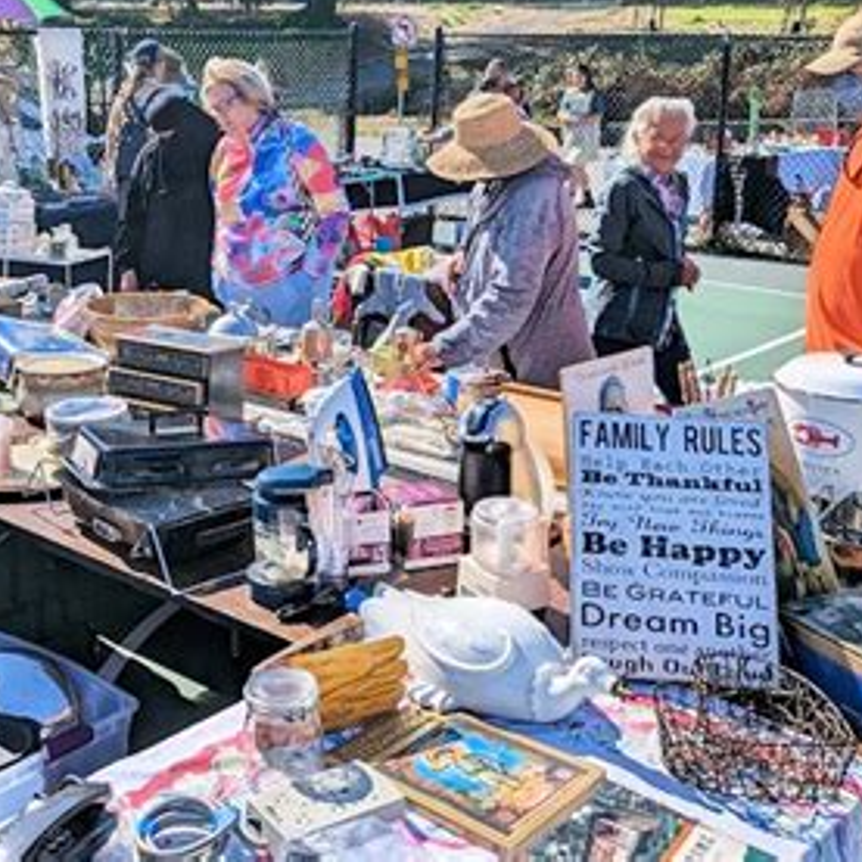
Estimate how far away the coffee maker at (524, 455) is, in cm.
219.7
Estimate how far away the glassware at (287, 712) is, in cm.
154.6
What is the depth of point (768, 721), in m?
1.602
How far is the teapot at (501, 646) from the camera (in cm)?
168.2
